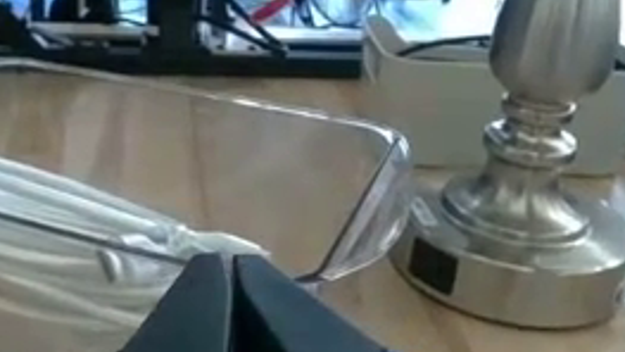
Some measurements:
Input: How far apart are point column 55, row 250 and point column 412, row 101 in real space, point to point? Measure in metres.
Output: 0.335 metres
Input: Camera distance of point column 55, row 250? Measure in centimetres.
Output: 27.4 centimetres
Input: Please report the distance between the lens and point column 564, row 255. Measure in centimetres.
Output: 41.3 centimetres
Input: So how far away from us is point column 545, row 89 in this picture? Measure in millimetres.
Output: 409 millimetres
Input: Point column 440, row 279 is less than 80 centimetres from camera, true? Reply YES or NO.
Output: YES
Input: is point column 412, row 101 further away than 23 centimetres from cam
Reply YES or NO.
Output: YES
